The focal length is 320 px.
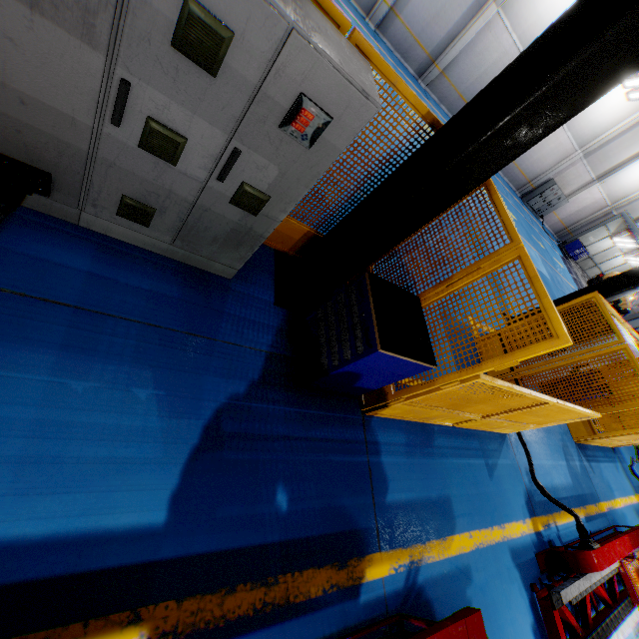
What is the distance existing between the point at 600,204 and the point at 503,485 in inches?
1204

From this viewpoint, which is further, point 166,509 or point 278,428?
point 278,428

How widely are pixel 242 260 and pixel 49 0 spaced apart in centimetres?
198

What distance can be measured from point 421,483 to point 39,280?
445 cm

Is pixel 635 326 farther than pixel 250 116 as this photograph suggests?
Yes

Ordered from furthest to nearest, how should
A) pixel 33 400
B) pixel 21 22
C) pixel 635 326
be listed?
pixel 635 326, pixel 33 400, pixel 21 22

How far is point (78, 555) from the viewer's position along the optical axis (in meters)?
1.90

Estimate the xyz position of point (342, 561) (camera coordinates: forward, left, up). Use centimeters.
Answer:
(294, -22, -223)

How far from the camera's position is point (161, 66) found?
1.75m

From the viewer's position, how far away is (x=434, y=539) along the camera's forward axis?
3.78 metres

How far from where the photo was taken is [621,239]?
2547cm

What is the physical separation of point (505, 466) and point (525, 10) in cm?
2027

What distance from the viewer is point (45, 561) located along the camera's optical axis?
1.81 m

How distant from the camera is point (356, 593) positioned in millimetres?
2895

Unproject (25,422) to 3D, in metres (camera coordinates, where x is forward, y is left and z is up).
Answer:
(2.00, 1.84, -0.65)

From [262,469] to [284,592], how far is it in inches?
35.8

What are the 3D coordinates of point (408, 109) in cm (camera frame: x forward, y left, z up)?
(1273, -356, 838)

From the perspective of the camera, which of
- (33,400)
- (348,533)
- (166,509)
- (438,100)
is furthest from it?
(438,100)

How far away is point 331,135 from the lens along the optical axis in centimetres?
214

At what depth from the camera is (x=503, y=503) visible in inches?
199

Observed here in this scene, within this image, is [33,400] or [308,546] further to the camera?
[308,546]

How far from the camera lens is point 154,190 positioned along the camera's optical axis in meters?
2.43

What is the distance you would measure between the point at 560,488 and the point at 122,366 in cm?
838
